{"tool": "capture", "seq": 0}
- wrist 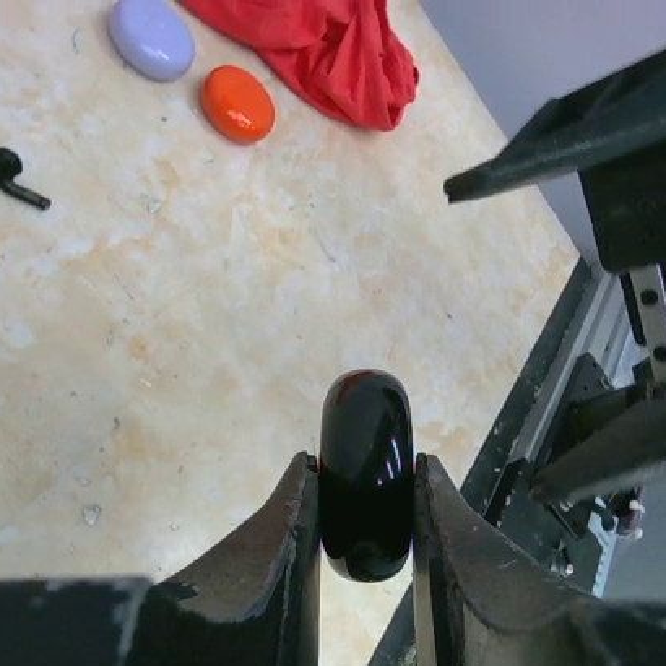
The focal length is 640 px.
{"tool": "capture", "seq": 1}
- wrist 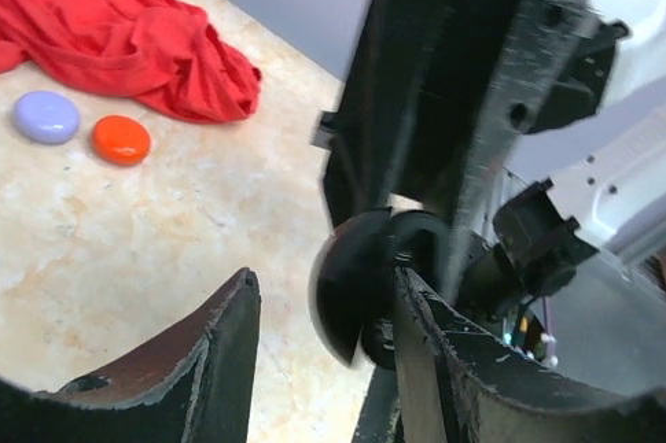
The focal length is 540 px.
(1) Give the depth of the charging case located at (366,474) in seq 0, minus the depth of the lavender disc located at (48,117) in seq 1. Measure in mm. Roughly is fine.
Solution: -299 millimetres
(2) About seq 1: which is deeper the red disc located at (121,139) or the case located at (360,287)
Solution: the red disc
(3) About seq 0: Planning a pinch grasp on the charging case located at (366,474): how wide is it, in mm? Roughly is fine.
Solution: roughly 20 millimetres
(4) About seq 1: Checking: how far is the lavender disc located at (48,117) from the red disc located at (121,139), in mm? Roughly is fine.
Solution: roughly 58 millimetres
